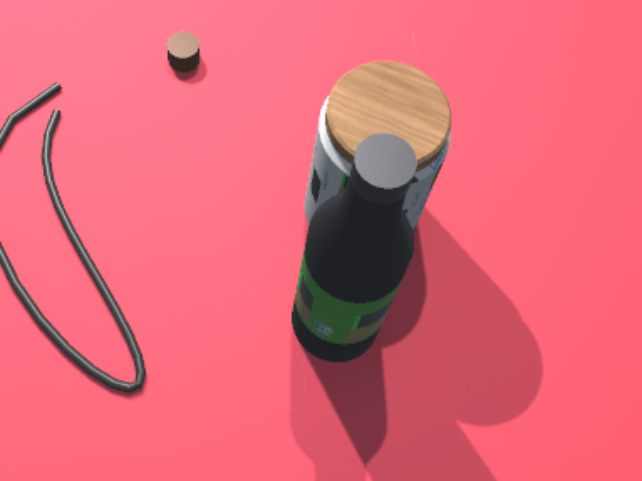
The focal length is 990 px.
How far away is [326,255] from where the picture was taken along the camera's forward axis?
0.54 metres

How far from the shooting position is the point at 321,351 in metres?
0.66

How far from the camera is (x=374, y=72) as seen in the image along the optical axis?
0.60 metres

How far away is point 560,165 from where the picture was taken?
75.2 cm

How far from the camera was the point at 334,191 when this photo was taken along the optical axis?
0.62 metres

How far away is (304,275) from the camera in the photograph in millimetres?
590

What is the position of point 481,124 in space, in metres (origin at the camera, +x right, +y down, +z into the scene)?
(0.122, -0.088, 0.760)

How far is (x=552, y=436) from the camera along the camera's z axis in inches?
26.33

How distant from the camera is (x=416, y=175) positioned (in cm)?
59.6

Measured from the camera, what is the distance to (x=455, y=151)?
0.75 metres
